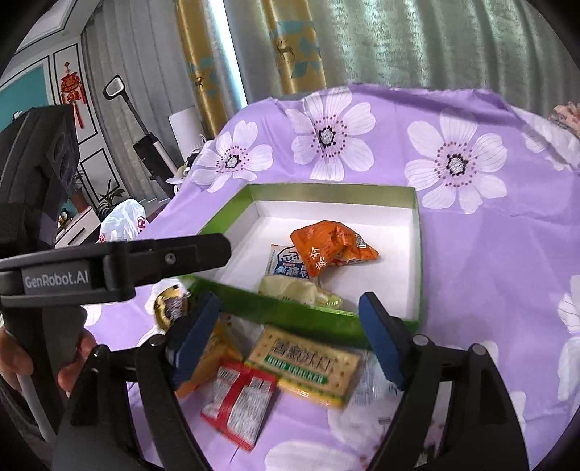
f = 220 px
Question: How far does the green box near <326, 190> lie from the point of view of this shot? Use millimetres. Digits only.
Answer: 318

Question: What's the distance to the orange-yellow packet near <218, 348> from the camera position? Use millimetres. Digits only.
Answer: 193

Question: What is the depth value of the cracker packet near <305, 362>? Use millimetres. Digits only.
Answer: 176

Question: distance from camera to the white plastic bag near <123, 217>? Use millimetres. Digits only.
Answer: 660

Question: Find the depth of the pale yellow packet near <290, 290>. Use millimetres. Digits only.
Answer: 204

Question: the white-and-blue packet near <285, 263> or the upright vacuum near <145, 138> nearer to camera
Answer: white-and-blue packet

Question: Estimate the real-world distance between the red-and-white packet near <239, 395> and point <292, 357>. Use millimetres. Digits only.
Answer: 61

